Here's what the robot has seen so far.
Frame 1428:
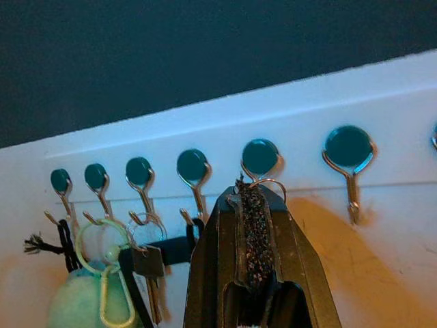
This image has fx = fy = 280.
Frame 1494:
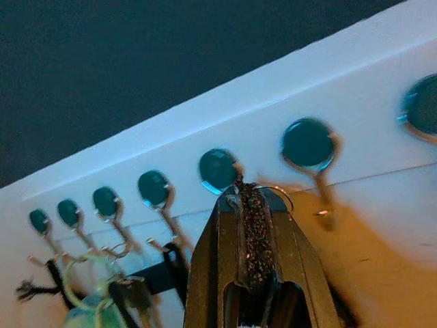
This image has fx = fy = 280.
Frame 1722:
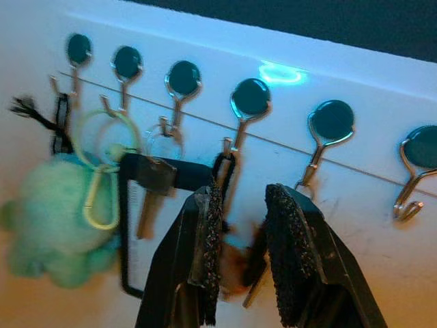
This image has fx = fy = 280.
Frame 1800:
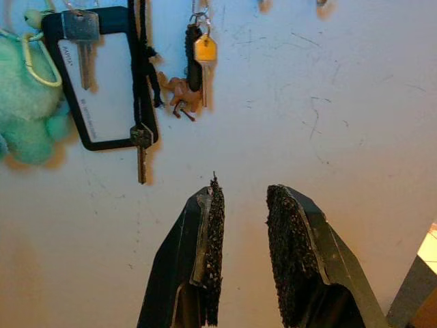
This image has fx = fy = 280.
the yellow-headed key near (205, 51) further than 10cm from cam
Yes
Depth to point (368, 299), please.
6.3cm
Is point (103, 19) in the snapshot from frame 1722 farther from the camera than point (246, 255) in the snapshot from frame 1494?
Yes
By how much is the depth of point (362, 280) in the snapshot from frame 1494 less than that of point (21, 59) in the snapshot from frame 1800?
6.8cm
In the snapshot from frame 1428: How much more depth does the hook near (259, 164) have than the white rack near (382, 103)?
2.5cm
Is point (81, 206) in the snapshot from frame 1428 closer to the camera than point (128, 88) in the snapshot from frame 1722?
No
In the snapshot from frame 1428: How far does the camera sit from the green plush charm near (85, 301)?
18.2cm
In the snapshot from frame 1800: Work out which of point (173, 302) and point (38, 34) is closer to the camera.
Point (173, 302)
